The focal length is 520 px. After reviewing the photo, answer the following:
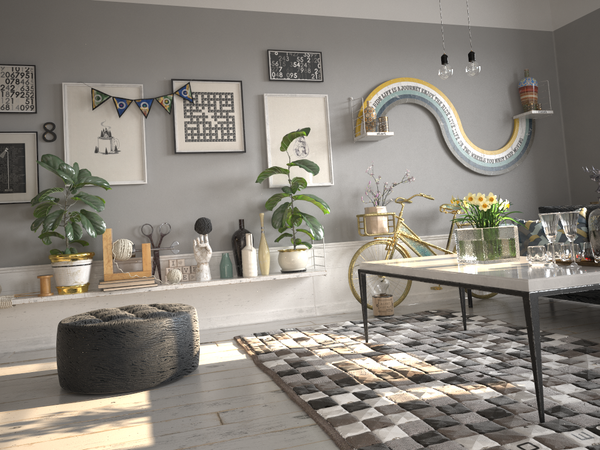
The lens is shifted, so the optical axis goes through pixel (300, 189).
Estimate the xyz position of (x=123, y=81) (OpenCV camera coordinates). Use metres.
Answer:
(-1.39, -0.85, 4.08)

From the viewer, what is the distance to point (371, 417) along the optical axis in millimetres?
1919

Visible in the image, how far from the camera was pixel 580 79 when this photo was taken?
512cm

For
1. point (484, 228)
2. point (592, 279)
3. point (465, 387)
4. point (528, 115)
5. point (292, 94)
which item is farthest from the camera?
point (528, 115)

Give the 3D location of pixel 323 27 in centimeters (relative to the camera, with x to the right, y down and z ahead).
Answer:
(21, -145, 464)

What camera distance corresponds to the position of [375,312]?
13.4 feet

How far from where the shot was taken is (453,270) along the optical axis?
2300 millimetres

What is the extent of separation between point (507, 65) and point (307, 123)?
88.9 inches

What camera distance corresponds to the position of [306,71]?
14.9 ft

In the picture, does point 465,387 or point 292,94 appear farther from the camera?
point 292,94

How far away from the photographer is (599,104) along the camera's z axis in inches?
194

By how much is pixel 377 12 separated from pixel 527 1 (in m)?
1.75

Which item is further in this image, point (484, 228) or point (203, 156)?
point (203, 156)

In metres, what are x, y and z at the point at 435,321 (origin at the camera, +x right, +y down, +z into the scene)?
(0.96, 0.94, 3.68)

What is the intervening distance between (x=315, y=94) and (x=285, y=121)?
0.39 metres

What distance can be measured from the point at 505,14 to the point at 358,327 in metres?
3.60

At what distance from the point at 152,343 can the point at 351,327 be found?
5.20ft

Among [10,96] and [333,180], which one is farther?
[333,180]

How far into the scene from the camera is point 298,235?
14.4ft

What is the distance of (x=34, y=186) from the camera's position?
3.80 meters

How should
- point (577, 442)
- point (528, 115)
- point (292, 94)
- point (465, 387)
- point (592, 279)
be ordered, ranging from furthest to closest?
1. point (528, 115)
2. point (292, 94)
3. point (465, 387)
4. point (592, 279)
5. point (577, 442)

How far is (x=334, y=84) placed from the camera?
4.62 metres

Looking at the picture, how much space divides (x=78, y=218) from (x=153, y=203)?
55 centimetres
